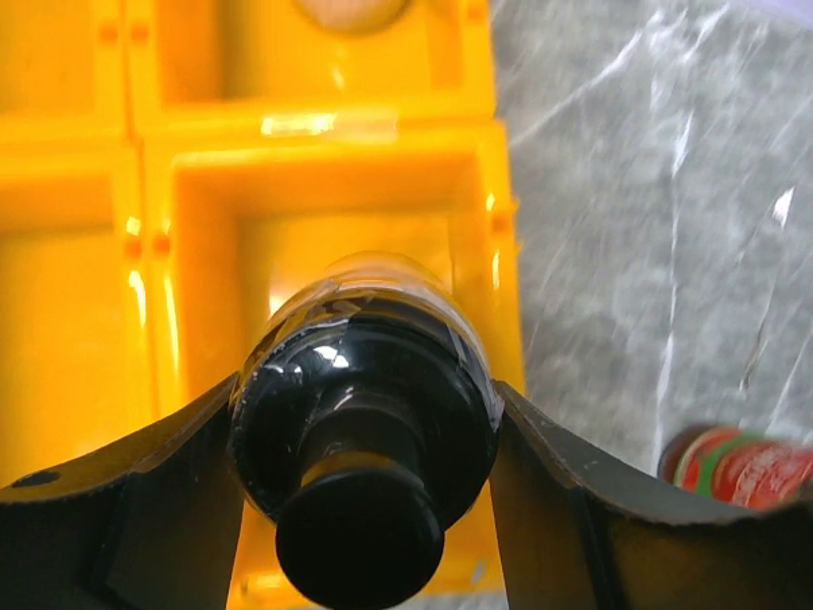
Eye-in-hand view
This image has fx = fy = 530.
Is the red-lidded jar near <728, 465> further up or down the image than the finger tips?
Down
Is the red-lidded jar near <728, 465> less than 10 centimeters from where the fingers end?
No
